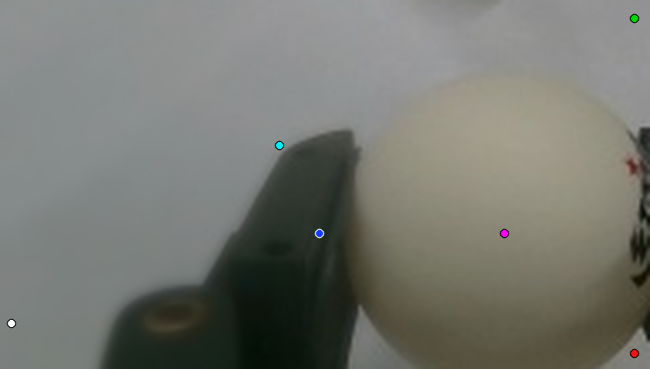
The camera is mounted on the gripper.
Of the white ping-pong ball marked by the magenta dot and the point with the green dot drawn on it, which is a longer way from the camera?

point with the green dot drawn on it

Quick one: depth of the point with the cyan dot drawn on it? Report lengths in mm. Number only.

170

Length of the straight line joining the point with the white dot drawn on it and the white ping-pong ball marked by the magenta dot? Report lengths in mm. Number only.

114

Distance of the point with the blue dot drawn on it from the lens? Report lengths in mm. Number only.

73

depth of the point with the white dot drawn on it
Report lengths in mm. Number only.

148

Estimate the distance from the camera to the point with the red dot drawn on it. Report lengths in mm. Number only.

159

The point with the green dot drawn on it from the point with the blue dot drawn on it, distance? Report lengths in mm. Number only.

163

